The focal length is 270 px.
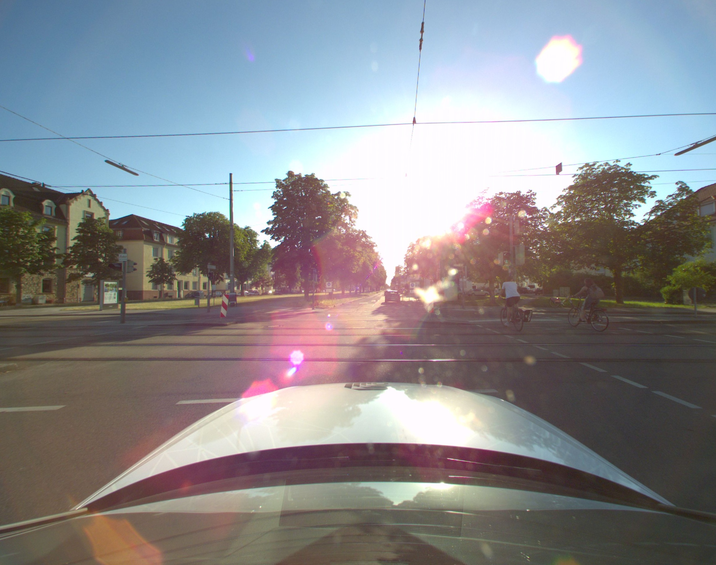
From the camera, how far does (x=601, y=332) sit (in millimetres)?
8498

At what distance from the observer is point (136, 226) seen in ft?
170

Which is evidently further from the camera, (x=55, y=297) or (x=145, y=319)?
(x=55, y=297)

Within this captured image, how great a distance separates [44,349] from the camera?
6824 mm

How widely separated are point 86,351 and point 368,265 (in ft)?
169

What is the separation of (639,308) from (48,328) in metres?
31.9

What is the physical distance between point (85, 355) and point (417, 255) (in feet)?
108

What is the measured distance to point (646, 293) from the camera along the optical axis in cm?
2843

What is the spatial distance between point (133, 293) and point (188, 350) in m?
58.9

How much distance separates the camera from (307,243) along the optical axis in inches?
948

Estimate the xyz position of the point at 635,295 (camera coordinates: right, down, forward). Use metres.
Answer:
(30.58, 1.64, 30.03)

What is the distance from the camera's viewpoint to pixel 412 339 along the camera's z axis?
24.6 ft

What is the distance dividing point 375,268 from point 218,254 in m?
36.0

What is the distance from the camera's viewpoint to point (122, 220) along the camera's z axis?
54.2 metres

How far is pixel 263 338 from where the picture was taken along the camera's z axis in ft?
26.5

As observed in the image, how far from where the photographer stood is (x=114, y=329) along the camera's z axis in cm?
1058

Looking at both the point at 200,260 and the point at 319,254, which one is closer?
the point at 319,254

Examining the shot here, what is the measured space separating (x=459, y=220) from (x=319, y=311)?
14.7 m

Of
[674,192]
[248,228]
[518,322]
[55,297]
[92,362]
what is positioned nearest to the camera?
[92,362]

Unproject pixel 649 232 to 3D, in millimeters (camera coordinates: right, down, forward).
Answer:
(23381, -3908, 21832)

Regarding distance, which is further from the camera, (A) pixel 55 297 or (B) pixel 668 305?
(A) pixel 55 297

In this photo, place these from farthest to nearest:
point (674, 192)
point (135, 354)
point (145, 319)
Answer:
point (674, 192)
point (145, 319)
point (135, 354)

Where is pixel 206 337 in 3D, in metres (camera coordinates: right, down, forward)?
(-4.90, 1.74, 8.40)
